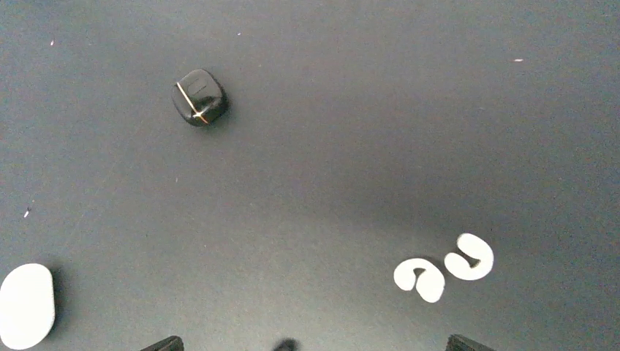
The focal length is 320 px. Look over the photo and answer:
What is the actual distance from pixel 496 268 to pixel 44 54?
538mm

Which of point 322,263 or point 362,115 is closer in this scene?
point 322,263

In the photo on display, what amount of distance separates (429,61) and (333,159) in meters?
0.111

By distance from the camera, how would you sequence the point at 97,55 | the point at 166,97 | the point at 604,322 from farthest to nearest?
the point at 97,55 > the point at 166,97 > the point at 604,322

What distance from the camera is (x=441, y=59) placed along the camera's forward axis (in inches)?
9.90

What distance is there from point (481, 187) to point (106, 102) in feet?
1.204

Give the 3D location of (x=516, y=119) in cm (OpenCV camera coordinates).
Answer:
(14.8, -4.0, 22.1)

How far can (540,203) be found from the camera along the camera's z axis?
20.1 centimetres

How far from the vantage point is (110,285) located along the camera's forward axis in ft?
0.867

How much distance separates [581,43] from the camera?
0.745 feet

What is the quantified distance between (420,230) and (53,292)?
31.4 centimetres

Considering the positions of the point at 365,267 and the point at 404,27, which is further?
the point at 404,27

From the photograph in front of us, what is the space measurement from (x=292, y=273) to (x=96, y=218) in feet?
0.647

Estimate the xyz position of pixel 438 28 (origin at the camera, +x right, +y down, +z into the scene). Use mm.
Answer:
(110, -123, 261)

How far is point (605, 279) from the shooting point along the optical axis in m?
0.180

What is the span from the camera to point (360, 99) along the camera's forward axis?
10.17 inches

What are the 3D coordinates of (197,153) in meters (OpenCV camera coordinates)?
(-0.097, -0.021, 0.284)

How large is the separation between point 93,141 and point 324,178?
0.249 m

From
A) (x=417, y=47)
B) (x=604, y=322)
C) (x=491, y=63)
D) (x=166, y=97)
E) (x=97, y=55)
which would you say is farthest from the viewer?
(x=97, y=55)

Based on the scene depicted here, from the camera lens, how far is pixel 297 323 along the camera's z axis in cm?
21.6

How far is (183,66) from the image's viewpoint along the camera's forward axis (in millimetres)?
325

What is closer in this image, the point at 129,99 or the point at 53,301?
the point at 53,301

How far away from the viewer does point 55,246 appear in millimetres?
293
